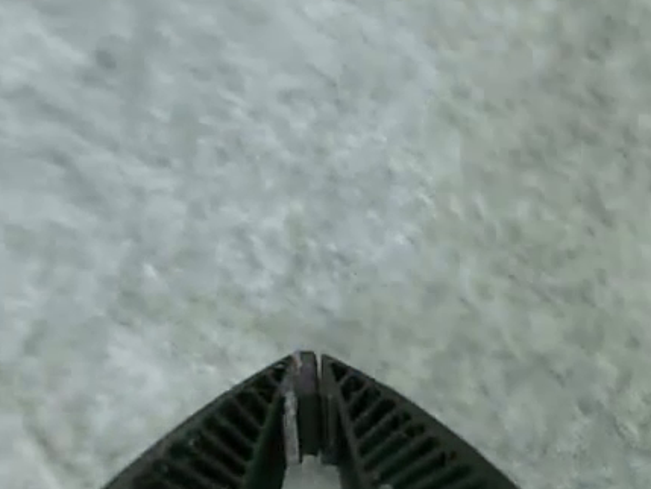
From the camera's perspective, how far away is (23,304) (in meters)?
0.122

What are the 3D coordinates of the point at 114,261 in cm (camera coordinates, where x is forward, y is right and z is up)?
(12.5, -3.8, -0.3)

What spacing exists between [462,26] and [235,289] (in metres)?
0.067

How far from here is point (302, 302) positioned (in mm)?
133

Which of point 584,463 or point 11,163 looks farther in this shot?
point 584,463

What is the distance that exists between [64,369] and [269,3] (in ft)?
0.247

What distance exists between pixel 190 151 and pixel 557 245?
76mm

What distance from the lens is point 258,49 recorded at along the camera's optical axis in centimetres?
12.7

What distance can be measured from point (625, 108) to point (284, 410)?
0.307 feet

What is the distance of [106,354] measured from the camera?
0.412ft

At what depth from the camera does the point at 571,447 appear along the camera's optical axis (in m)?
0.145

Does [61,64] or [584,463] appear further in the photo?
[584,463]

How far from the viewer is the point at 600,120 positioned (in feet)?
0.468

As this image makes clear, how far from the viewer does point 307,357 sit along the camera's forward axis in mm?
130

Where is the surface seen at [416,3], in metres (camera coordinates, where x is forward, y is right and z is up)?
(0.133, 0.017, 0.046)

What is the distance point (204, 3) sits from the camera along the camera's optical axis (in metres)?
0.124

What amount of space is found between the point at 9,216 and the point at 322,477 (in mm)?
75

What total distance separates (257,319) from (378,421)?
0.033 m

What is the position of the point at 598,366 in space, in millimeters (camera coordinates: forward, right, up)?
(145, 58, -26)

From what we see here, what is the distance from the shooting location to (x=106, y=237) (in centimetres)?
12.4
